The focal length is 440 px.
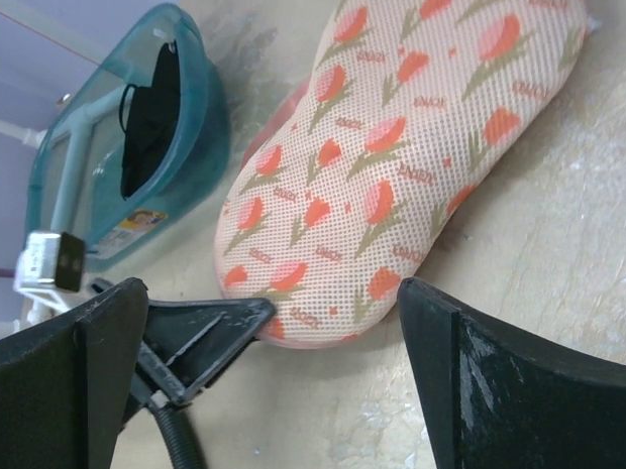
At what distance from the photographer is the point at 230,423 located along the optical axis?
0.379 m

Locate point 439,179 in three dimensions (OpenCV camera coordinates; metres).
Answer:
(0.075, -0.033, 0.270)

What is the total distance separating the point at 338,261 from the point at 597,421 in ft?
0.745

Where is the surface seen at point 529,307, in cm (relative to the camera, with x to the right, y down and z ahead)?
(12.6, 4.3, 26.5)

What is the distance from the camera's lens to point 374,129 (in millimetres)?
299

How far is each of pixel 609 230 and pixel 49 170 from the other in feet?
2.329

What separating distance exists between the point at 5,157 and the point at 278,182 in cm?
73.7

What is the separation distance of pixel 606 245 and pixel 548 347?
0.640 feet

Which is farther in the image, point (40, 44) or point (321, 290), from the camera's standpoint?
point (40, 44)

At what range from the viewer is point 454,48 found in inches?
11.15

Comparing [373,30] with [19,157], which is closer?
[373,30]

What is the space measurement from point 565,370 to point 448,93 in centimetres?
23.2

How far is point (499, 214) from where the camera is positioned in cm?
28.9

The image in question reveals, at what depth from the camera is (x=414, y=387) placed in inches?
11.51

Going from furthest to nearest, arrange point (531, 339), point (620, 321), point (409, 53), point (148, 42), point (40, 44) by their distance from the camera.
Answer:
point (40, 44), point (148, 42), point (409, 53), point (620, 321), point (531, 339)

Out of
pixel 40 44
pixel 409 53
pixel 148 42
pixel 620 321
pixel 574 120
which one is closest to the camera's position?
pixel 620 321

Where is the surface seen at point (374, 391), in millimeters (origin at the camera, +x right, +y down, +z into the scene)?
(42, 110, 309)

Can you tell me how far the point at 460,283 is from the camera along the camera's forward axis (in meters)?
0.291

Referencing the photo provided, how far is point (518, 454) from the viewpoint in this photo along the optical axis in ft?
0.262

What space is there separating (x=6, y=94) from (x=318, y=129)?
2.716ft

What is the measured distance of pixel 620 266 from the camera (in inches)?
9.62

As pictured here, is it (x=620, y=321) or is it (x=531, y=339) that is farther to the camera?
(x=620, y=321)

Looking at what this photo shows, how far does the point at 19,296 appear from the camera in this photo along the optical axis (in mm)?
766
